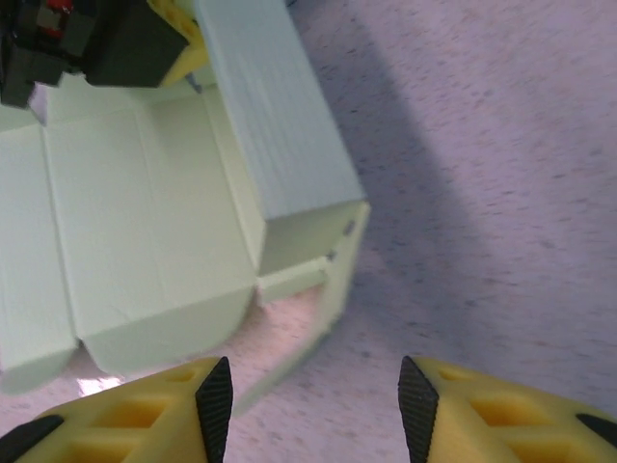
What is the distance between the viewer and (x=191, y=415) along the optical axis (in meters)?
0.07

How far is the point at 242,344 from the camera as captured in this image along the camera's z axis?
215 mm

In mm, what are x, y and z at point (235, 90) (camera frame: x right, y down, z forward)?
(-27, -54, 139)

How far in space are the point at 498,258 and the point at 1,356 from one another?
296 millimetres

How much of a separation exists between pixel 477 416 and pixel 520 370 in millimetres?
175

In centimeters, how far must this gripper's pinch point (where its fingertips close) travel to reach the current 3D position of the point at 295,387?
12.5

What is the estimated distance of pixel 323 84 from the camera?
260mm

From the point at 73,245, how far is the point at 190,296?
0.08m

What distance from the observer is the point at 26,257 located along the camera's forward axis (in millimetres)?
230

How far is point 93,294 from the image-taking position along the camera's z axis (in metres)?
0.22

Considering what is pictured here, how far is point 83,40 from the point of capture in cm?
15.1

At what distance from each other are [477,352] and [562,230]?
93 mm

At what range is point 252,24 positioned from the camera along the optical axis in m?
0.15

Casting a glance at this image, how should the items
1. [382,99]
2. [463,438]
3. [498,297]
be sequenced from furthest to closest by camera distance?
[382,99] > [498,297] > [463,438]

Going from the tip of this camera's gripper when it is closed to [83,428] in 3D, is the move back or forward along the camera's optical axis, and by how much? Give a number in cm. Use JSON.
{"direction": "back", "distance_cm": 3.3}

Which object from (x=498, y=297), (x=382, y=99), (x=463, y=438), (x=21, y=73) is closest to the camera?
(x=463, y=438)

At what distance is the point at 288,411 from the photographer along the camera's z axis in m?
0.20

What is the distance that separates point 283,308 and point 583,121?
0.760ft

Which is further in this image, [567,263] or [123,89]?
[123,89]

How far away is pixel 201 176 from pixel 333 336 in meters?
0.13

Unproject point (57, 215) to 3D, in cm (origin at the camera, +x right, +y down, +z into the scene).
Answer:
(-16.0, -1.3, 23.7)

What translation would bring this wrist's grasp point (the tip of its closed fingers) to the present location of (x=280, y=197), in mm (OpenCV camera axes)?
(-11, -47, 34)

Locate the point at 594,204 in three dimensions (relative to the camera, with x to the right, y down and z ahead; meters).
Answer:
(0.177, -0.019, 0.232)

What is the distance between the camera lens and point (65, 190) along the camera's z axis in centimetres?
24.2

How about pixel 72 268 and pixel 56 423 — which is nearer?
pixel 56 423

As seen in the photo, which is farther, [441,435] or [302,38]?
[302,38]

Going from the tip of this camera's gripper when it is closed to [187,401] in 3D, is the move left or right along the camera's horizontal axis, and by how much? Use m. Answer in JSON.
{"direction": "left", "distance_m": 0.024}
